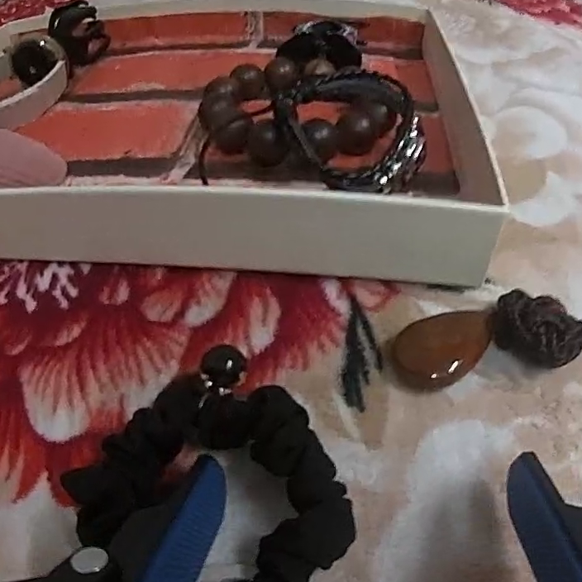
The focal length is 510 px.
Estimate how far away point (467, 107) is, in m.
0.199
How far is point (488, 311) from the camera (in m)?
0.165
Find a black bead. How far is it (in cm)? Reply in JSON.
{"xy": [221, 365], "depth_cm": 13.0}
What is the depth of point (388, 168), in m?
0.192
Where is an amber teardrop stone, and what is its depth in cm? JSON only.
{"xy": [433, 350], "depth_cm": 15.2}
